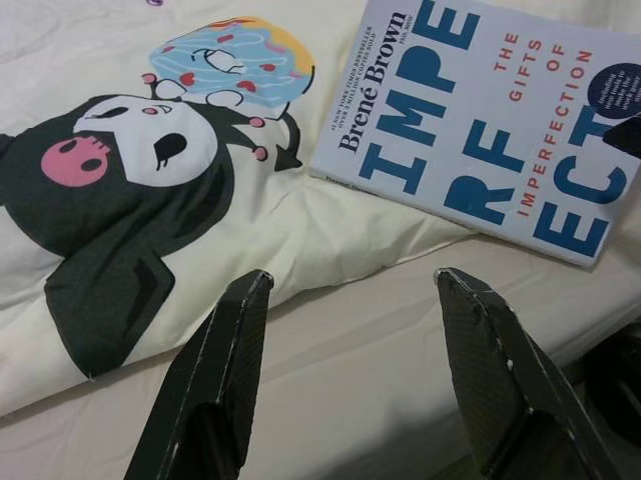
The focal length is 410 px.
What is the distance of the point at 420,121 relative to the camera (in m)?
0.269

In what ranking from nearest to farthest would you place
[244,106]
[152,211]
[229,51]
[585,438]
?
[585,438] → [152,211] → [244,106] → [229,51]

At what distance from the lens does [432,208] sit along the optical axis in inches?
10.39

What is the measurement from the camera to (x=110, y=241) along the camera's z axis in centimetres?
23.6

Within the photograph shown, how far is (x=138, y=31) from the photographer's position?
0.349m

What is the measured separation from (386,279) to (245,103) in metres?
0.154

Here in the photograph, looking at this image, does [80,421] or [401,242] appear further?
[401,242]

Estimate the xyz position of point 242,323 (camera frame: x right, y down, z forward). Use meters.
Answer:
(-0.016, 0.016, 0.082)

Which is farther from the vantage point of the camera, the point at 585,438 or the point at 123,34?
the point at 123,34

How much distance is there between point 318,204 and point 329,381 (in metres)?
0.104

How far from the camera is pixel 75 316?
0.222 metres

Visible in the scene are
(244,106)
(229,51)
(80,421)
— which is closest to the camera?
(80,421)

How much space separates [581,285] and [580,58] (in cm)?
14.4

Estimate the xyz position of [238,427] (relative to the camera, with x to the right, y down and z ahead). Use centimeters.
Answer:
(-1.6, 3.4, 7.6)

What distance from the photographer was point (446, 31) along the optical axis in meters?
0.270

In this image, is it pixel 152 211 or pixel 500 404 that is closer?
pixel 500 404

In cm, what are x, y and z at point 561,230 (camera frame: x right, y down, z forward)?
(15.1, -0.8, 26.0)

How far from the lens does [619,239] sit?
0.278 m

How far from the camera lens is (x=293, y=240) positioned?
0.244 meters

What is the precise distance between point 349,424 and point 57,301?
0.171 metres

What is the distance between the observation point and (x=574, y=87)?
0.258 meters

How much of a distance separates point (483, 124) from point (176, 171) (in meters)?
0.196

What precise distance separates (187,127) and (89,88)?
3.70 inches
